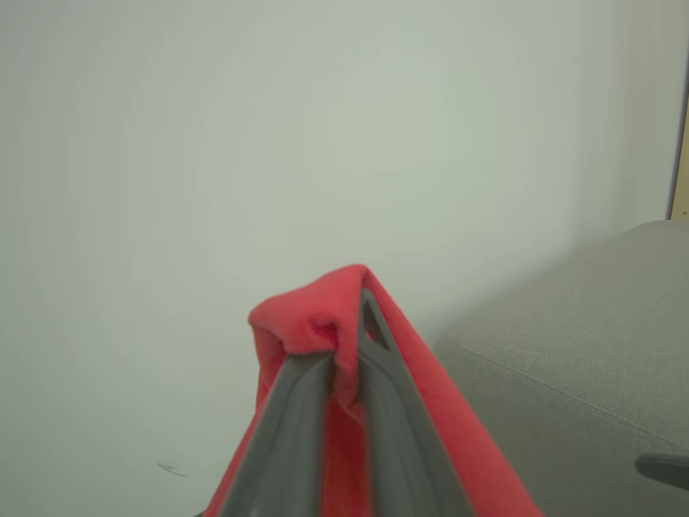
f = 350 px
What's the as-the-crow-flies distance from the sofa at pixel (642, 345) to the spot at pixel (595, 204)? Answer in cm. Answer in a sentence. It comes to 91.2 cm.
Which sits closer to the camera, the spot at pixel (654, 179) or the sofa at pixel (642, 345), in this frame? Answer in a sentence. The sofa at pixel (642, 345) sits closer.
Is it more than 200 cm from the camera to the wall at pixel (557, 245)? No
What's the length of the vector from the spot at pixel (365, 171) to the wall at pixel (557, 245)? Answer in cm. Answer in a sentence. It comes to 77.6 cm.
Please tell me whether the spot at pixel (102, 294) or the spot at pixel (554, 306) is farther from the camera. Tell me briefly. The spot at pixel (554, 306), I'd say.
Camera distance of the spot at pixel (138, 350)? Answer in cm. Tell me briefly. Estimated at 57.1 cm.
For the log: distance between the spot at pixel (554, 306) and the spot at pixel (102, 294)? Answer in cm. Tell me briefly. Around 76.5 cm.
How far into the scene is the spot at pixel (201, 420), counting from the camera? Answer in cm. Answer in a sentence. The spot at pixel (201, 420) sits about 64.3 cm away.
